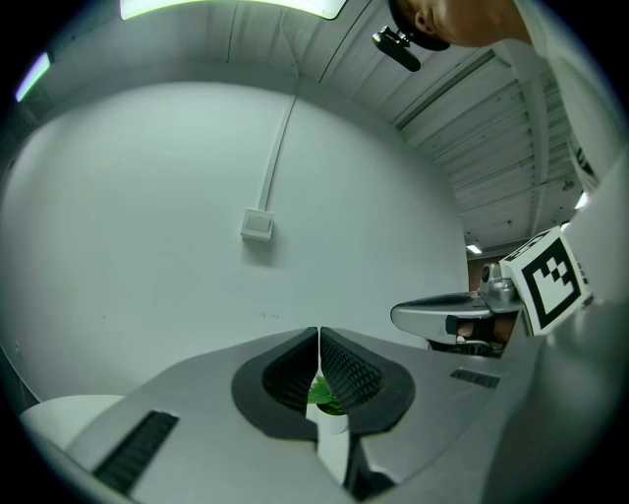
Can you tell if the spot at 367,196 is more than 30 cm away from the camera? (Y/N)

Y

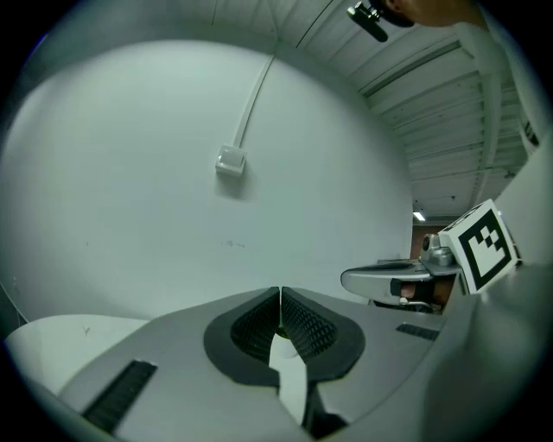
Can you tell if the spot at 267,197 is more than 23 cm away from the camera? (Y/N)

Y

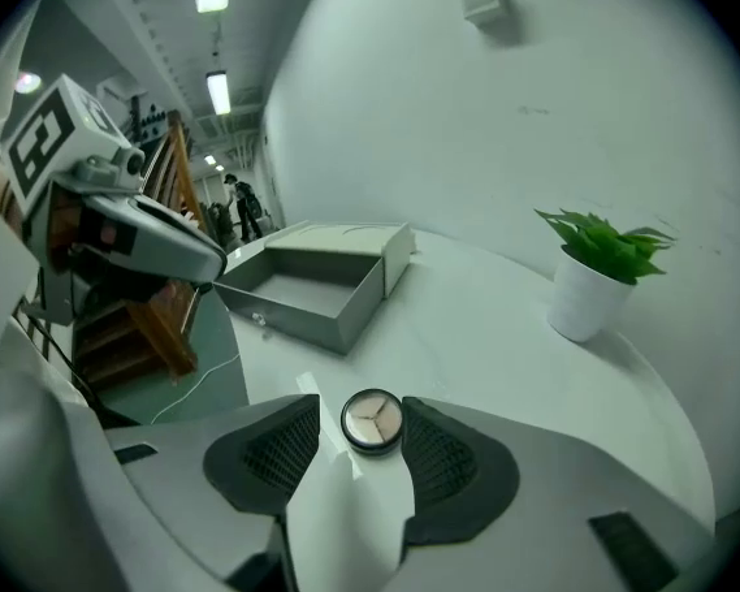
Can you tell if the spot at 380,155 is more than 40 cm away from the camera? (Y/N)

Y

